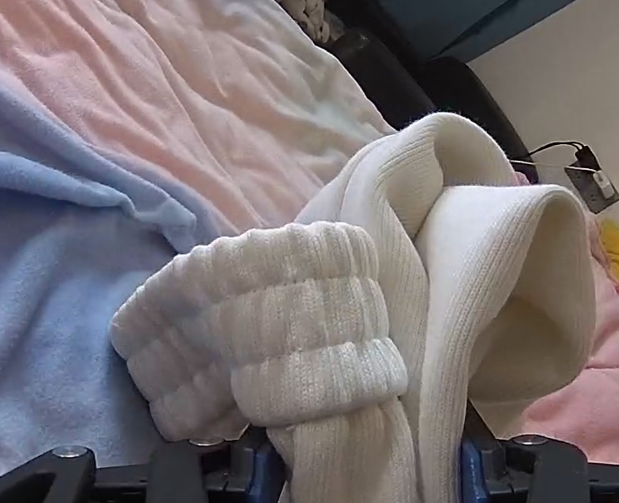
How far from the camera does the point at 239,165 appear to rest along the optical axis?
330 millimetres

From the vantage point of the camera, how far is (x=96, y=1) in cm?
27.1

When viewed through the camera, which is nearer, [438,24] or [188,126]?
[188,126]

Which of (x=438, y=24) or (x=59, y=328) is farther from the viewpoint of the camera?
(x=438, y=24)

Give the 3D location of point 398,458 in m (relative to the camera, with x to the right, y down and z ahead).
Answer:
(0.017, 0.040, 0.116)

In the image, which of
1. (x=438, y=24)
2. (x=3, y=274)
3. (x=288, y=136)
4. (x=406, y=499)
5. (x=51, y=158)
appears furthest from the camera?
(x=438, y=24)

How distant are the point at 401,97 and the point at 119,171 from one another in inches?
37.14

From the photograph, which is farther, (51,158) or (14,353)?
(51,158)

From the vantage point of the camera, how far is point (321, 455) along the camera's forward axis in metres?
0.111

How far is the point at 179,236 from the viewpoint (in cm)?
21.3

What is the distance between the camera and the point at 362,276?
0.396ft

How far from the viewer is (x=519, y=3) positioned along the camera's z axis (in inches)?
68.65

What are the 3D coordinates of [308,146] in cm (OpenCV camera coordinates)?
(-0.1, -7.2, 42.6)

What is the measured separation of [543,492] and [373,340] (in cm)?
4.6

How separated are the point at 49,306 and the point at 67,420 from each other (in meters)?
0.030

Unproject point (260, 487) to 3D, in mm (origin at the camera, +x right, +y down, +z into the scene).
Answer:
(-9, 41, 102)

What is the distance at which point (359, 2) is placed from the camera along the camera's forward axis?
1613 millimetres

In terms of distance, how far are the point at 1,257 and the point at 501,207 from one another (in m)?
0.115

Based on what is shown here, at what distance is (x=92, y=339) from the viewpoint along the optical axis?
14.9 cm

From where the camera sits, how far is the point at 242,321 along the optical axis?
11.5 cm

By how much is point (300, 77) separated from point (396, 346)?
1.245 feet

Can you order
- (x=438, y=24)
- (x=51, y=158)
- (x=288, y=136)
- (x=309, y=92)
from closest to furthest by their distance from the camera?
1. (x=51, y=158)
2. (x=288, y=136)
3. (x=309, y=92)
4. (x=438, y=24)

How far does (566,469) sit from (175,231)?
0.509ft
